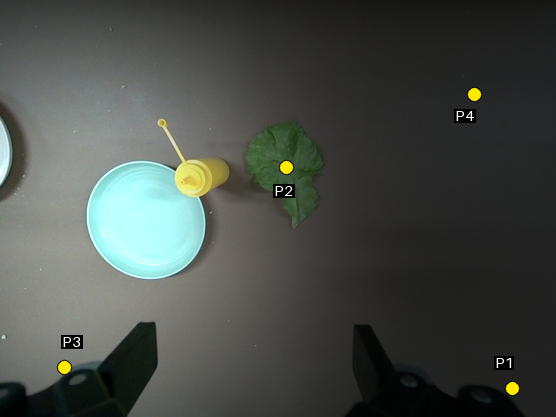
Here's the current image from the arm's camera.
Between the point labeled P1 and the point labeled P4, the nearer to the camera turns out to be the point labeled P4.
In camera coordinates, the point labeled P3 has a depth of 0.629 meters.
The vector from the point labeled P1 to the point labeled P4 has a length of 0.530 meters.
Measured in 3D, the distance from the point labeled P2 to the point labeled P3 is 0.563 meters.
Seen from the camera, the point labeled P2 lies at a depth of 0.543 meters.
